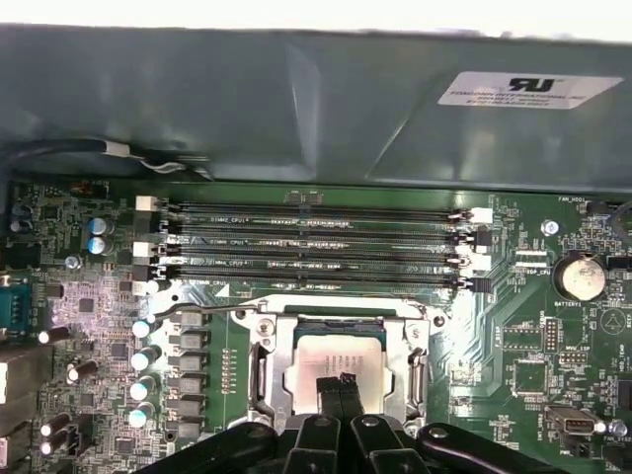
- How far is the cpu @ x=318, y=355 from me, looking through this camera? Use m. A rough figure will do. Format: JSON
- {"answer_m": 0.18}
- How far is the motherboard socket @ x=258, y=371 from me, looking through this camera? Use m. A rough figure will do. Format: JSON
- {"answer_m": 0.18}
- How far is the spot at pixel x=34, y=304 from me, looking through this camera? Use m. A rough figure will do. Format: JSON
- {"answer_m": 0.19}
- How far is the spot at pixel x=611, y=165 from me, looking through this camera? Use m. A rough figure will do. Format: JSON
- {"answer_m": 0.14}
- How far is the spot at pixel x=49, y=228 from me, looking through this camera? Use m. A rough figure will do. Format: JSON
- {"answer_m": 0.19}
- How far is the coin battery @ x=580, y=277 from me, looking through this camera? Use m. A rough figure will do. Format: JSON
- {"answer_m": 0.18}
